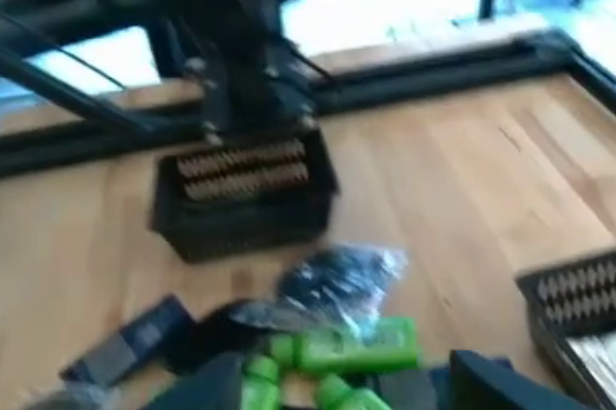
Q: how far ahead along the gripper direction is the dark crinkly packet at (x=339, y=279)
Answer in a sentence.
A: Along the tool axis, the dark crinkly packet at (x=339, y=279) sits beyond the tool tip by 11 inches.
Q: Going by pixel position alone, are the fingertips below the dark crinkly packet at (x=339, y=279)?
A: Yes.
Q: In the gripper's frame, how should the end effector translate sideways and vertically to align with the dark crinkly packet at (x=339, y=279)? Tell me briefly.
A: Shift 1 inch to the right and 3 inches down.
